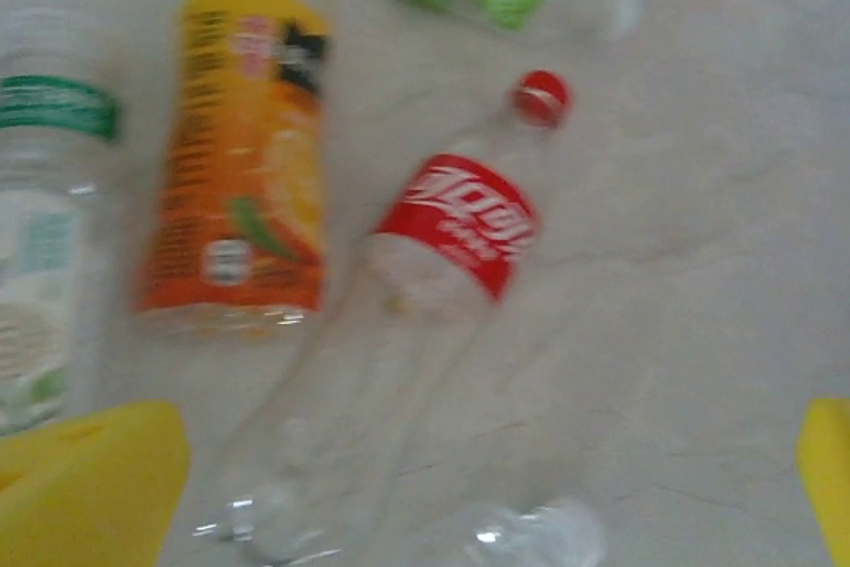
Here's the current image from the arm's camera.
For someone standing opposite the camera and facing it, is the orange-label bottle at x=235, y=176 to their right or left of the red-label bottle at x=460, y=228?

Right.

In a mirror-image copy of the picture, is the red-label bottle at x=460, y=228 farther left than the orange-label bottle at x=235, y=176?

Yes.

